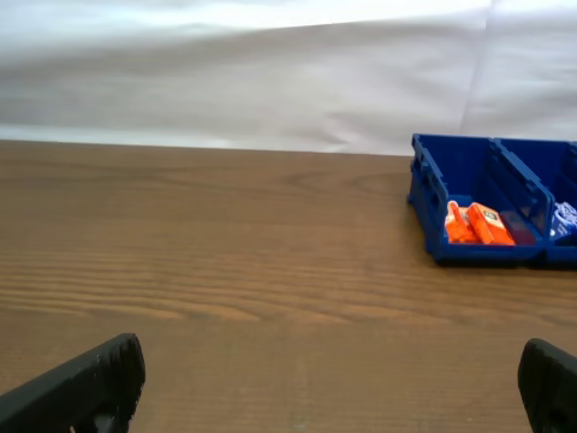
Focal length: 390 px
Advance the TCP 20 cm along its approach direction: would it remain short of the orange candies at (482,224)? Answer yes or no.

yes

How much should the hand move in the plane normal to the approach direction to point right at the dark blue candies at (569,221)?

To center the dark blue candies at (569,221) on the tool axis, the gripper moves 23.1 cm right and 10.6 cm down.

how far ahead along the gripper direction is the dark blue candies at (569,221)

In the gripper's forward direction, the gap from the tips to the dark blue candies at (569,221) measures 29.5 cm.

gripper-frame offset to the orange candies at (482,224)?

In the gripper frame, the offset from the fingertips to the orange candies at (482,224) is 14.0 cm right, 10.4 cm down and 28.1 cm forward.

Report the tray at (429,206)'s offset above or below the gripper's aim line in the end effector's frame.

The gripper's vertical error to the tray at (429,206), expressed in its own frame, is 9.1 cm down.

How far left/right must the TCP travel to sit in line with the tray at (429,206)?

Relative to the jaws, the side-to-side position of the tray at (429,206) is 8.8 cm right.

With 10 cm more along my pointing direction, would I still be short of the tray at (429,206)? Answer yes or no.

yes

